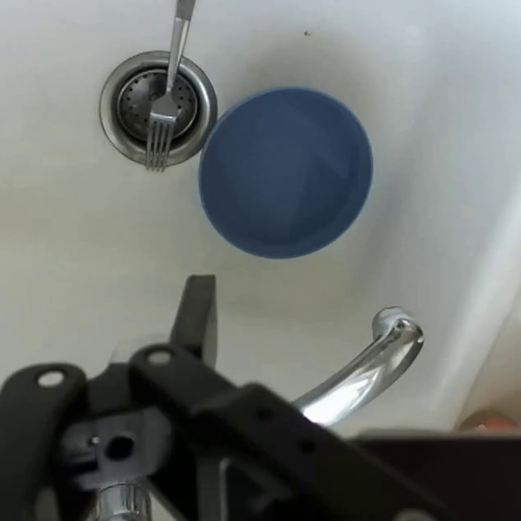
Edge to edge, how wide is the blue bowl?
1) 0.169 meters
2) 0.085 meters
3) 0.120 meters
1
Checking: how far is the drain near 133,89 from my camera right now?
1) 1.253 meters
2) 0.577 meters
2
